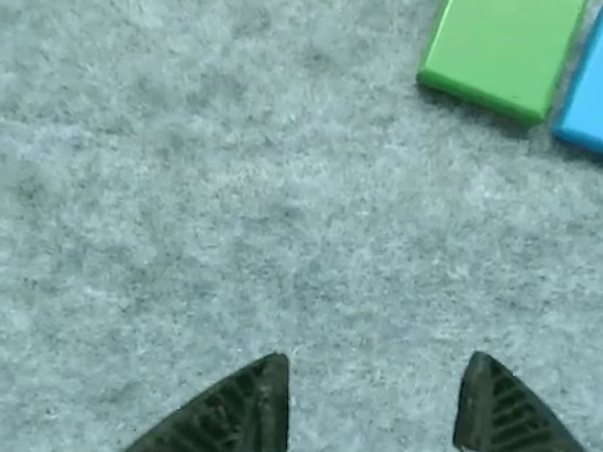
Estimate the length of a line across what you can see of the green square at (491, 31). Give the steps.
Real size ≈ 3.4 cm
Endpoints: (441, 13), (564, 59)
Size in the image = √((564 - 441)² + (59 - 13)²) = 131 px
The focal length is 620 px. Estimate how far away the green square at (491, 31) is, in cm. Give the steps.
Distance from the camera = focal length · real size / size in the image = 620 · 3.4 / 131 = 16.1 cm
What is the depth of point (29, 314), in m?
0.172
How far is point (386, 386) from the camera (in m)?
0.171
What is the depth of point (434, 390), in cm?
17.1
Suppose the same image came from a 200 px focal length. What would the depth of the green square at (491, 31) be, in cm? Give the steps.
Distance from the camera = focal length · real size / size in the image = 200 · 3.4 / 131 = 5.2 cm
